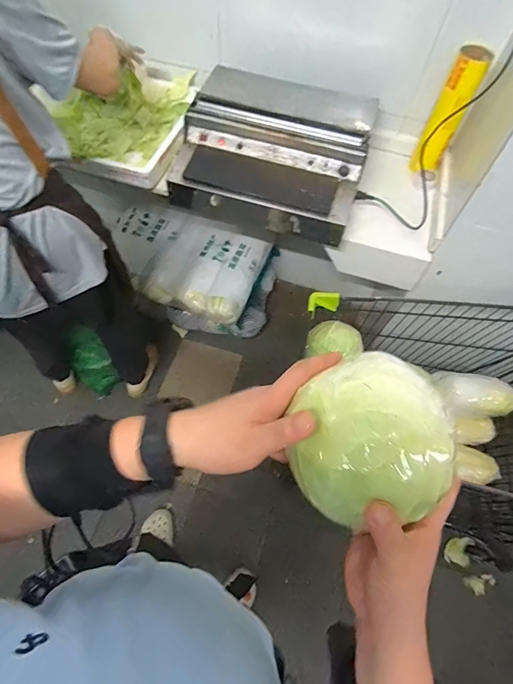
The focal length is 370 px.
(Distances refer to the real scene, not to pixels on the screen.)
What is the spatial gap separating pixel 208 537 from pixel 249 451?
1321mm

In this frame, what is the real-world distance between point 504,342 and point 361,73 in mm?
906

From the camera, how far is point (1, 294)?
2.583 ft

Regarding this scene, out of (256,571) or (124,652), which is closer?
(124,652)

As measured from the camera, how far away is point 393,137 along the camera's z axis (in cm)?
117.1

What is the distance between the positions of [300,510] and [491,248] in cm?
107.6

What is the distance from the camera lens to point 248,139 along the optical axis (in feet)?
3.26

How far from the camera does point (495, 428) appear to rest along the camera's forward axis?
1103mm

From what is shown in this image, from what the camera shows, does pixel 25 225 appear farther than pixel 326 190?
No

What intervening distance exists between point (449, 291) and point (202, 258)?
0.90 m

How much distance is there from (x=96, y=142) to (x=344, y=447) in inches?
47.60

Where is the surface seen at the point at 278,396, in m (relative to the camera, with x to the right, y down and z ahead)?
(0.018, 0.045, 0.306)

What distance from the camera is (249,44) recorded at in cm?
115.2

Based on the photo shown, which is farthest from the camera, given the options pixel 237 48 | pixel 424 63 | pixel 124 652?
pixel 237 48

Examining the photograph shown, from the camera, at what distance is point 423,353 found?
109.8 cm

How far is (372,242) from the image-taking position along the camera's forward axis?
0.99 metres

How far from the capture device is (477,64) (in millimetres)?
898

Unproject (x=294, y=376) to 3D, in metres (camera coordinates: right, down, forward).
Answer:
(0.033, 0.030, 0.316)

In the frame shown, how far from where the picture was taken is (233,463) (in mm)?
279

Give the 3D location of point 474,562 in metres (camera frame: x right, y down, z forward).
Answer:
(0.765, 0.775, 1.297)

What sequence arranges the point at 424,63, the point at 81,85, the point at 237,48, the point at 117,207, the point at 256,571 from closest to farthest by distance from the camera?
the point at 81,85 → the point at 424,63 → the point at 237,48 → the point at 256,571 → the point at 117,207

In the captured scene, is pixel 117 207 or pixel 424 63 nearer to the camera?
pixel 424 63

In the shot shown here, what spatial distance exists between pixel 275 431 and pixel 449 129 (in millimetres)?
1152
